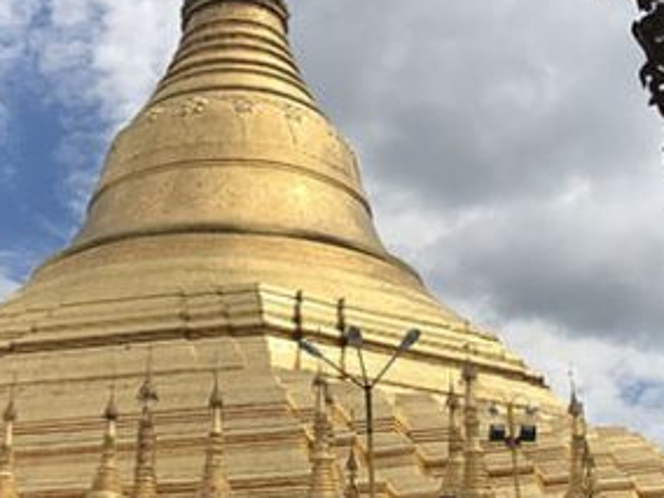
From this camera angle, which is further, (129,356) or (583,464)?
(129,356)

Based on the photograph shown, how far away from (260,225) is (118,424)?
827 cm

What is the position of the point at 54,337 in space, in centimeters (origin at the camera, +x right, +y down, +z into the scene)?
(-704, 226, 2847)

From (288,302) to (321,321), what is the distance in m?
0.94

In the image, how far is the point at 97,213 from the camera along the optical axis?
33.8m

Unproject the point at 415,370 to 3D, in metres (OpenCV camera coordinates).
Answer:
(2.08, 3.07, 28.88)

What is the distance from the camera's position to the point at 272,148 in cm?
3261

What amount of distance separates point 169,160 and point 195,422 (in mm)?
10524

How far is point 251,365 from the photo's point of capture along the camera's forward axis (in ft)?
86.1

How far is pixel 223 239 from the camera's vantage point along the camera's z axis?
30779 millimetres

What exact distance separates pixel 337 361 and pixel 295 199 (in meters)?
5.89

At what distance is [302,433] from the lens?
23.8 meters

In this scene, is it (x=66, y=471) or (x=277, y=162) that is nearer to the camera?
(x=66, y=471)

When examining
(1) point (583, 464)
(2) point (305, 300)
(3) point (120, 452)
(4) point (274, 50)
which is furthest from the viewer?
(4) point (274, 50)

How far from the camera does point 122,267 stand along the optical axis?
30651 mm

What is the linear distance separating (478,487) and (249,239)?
14783 mm

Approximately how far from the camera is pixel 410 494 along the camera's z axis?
910 inches

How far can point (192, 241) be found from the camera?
30.9 m

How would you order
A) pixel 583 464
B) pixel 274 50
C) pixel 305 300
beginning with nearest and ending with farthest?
pixel 583 464 → pixel 305 300 → pixel 274 50

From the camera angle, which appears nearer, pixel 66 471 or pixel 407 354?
pixel 66 471

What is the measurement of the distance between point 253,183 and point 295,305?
4.80m

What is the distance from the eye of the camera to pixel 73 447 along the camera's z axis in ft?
80.6

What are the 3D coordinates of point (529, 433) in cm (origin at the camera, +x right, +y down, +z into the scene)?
(424, 398, 2480)
